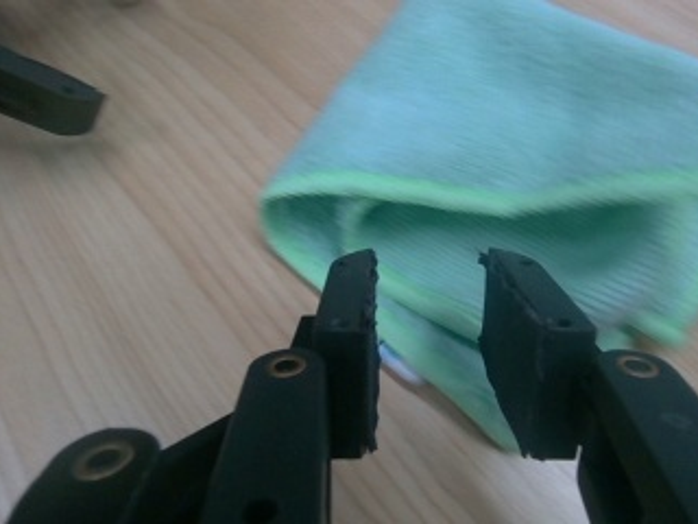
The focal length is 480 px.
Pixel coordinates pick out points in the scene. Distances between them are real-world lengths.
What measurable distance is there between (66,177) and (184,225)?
5.6 cm

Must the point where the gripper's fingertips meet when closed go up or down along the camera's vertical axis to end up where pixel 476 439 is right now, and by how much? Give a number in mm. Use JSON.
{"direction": "down", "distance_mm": 41}

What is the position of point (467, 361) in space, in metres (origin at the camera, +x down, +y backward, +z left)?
(0.028, -0.133, -0.034)

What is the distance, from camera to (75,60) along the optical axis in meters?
0.220

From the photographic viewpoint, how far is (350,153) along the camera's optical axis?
0.469 ft

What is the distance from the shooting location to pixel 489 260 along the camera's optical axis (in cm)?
9.6

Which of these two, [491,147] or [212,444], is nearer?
[212,444]

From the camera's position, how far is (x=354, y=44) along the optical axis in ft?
0.659

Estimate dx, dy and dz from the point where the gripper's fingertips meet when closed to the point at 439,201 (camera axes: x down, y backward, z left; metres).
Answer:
(-0.023, -0.019, -0.007)

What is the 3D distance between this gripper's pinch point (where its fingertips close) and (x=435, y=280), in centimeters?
3.1

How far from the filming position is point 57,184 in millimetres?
186

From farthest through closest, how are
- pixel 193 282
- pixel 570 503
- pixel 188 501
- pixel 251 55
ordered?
1. pixel 251 55
2. pixel 193 282
3. pixel 570 503
4. pixel 188 501

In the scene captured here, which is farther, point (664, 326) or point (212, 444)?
point (664, 326)

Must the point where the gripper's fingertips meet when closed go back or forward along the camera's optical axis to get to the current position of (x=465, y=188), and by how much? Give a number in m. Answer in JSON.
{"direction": "forward", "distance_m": 0.019}

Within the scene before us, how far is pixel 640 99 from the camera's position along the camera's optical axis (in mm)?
134

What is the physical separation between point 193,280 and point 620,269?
13.0cm

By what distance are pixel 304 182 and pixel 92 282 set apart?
8.1 centimetres

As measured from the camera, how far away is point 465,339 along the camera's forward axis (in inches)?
5.34

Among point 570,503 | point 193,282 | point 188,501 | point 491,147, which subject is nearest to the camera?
point 188,501

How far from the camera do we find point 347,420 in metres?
0.077

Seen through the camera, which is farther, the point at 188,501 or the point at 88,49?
the point at 88,49

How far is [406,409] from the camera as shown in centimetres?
13.1

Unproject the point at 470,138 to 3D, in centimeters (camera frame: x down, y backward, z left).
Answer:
(-3.7, -14.0, -3.7)

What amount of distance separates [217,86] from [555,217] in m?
0.145

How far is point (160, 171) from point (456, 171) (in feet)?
0.367

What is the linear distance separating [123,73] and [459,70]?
0.481ft

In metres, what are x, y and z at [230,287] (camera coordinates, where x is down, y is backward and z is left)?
(0.008, -0.156, 0.038)
